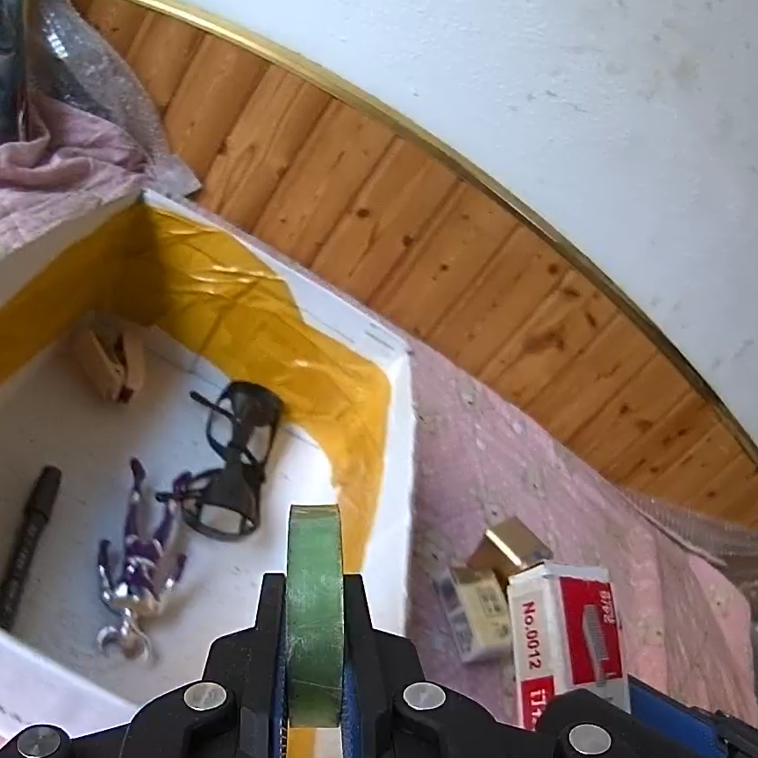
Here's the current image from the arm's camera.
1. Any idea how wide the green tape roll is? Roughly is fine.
1 cm
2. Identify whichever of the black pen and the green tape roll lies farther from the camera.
the black pen
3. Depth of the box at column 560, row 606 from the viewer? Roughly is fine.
12 cm
